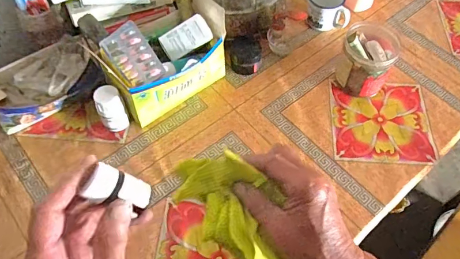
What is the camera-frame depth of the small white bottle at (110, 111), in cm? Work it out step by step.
Edge pixels: (102, 85), (119, 131)
Physical span across the line of sight ~ 7.0 cm
Apparent span = sqrt((119 - 102)**2 + (131 - 85)**2) = 49 px
Focal length ~ 390 px
Distance = focal length * physical span / apparent span = 390 * 7.0 / 49 = 55.7 cm
